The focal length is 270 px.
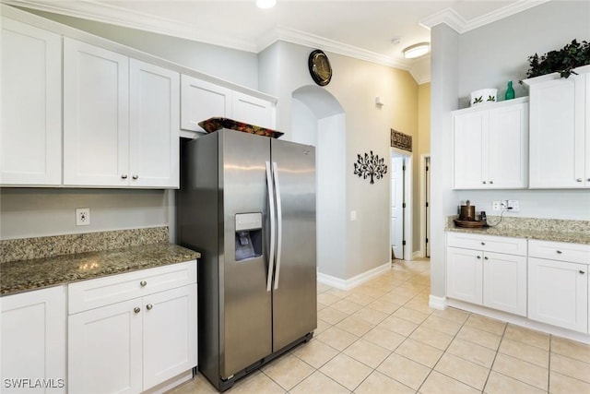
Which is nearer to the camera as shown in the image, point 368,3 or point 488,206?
point 368,3

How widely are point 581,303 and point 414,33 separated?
3247 millimetres

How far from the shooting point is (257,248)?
78.5 inches

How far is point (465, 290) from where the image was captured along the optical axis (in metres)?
2.93

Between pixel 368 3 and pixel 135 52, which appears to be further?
pixel 368 3

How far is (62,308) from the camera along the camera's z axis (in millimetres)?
1411

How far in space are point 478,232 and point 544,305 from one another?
80cm

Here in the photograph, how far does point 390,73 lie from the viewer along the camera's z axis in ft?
14.3

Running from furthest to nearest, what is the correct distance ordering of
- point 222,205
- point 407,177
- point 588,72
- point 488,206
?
point 407,177 > point 488,206 > point 588,72 > point 222,205

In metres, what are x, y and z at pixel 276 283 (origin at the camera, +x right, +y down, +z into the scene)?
(-0.15, 0.67, 2.05)

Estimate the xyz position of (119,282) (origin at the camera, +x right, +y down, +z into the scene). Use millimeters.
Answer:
(-1043, 509, 1585)

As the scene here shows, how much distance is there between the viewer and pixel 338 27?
9.93 feet

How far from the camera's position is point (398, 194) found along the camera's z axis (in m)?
5.17

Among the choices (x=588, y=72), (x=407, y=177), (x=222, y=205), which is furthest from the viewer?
(x=407, y=177)

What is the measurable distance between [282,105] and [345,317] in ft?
7.88

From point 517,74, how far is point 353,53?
6.28ft

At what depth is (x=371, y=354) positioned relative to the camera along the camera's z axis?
2.21 metres

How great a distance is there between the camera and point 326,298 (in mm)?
3404

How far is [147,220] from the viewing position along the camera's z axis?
225cm

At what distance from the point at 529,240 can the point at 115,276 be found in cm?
341

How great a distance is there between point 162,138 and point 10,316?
52.1 inches

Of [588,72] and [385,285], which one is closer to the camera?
[588,72]

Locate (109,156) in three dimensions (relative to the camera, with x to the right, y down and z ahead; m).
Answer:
(-1.26, -0.27, 1.81)
